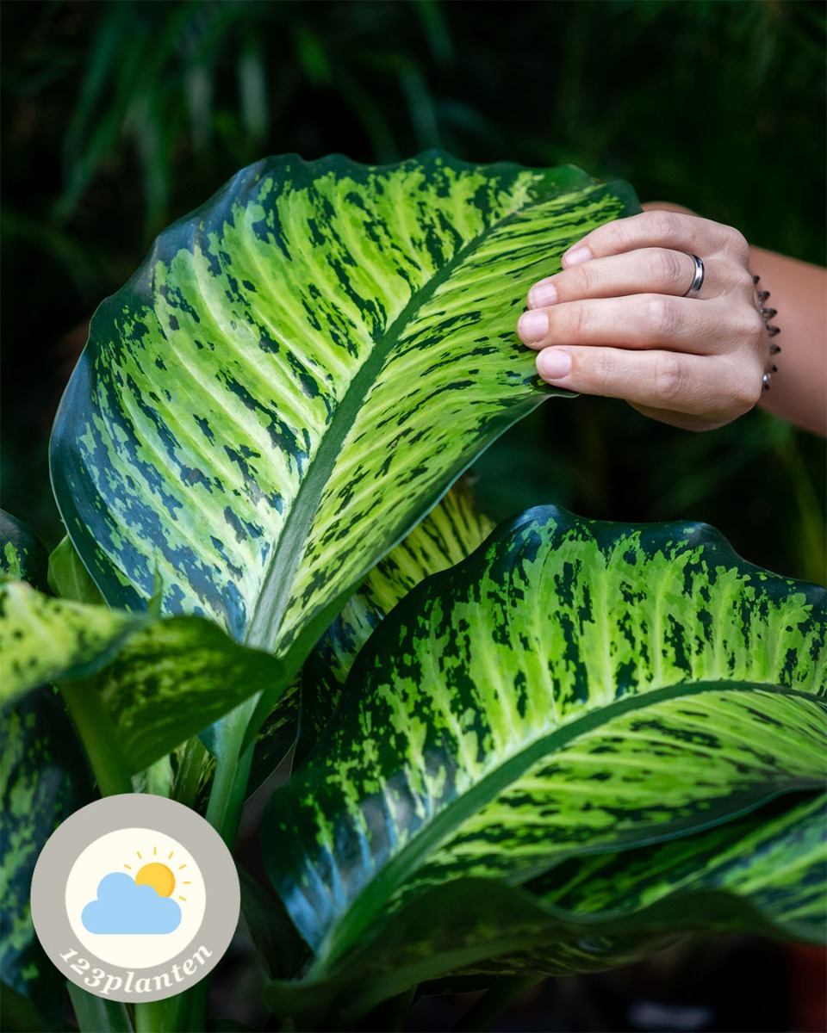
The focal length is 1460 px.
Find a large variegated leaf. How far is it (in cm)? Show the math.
Pixel: (304, 380)
Edges: (93, 574), (577, 170)
Span in pixels = √((577 − 93)² + (574 − 170)²) = 630 px
Physical span ≈ 22.0 cm
Depth = focal length × physical span / span in pixels = 1460 × 22.0 / 630 = 51.0 cm
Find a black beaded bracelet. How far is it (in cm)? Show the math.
Pixel: (770, 330)
Edges: (759, 275), (768, 389)
Span in pixels = √((768 − 759)² + (389 − 275)²) = 114 px
Physical span ≈ 5.2 cm
Depth = focal length × physical span / span in pixels = 1460 × 5.2 / 114 = 66.6 cm
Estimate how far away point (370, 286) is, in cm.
53.4
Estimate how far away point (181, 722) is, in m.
0.427
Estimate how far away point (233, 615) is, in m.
0.481
